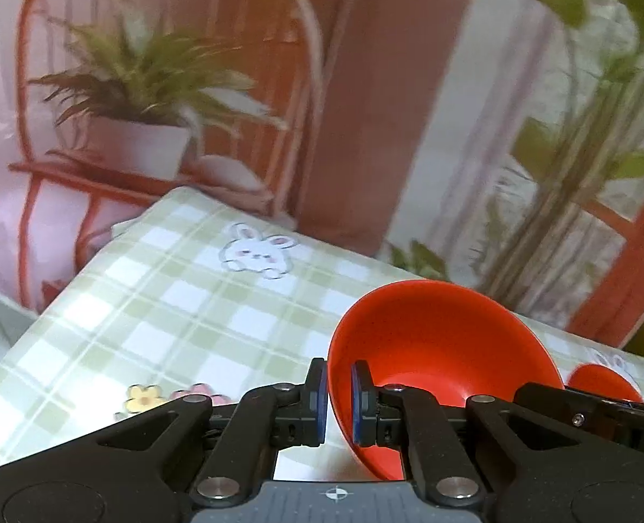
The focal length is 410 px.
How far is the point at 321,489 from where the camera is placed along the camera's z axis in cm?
5.9

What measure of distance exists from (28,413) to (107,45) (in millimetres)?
380

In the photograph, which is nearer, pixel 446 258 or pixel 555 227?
pixel 555 227

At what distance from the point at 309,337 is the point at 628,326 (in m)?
0.45

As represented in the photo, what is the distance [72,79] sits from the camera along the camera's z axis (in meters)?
0.39

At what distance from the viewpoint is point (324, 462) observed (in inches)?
9.97

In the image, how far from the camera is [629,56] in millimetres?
270

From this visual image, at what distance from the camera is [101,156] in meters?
0.47

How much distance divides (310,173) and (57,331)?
313 mm

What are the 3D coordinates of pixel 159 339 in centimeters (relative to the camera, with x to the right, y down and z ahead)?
(-12.9, 6.1, 30.0)

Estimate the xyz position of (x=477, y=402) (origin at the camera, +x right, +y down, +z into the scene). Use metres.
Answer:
(0.038, 0.034, 0.089)

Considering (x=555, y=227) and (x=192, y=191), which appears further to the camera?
(x=192, y=191)

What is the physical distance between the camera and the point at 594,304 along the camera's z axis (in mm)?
444

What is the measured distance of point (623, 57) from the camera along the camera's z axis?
0.27 metres

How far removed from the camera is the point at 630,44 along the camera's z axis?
26.3 cm

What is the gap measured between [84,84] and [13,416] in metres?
0.38

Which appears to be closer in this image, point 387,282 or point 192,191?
point 387,282
